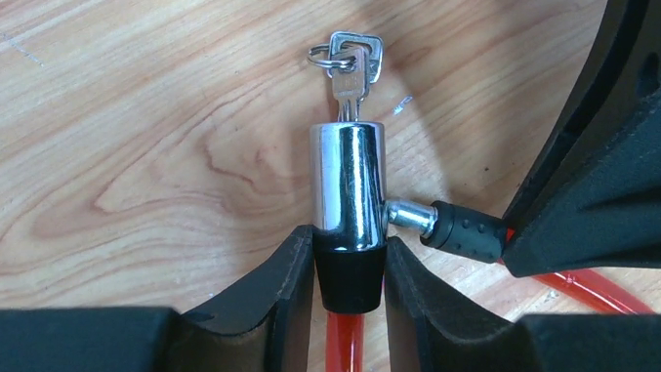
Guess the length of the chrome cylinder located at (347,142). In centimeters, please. Estimated 3.9 cm.
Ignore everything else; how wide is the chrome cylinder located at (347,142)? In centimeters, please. Around 2.3 cm, I'd say.
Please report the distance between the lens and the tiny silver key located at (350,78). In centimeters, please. 13.9 cm, roughly.
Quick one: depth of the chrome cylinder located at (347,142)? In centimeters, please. 12.5 cm.
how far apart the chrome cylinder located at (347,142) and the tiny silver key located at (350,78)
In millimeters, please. That's roughly 27 mm.
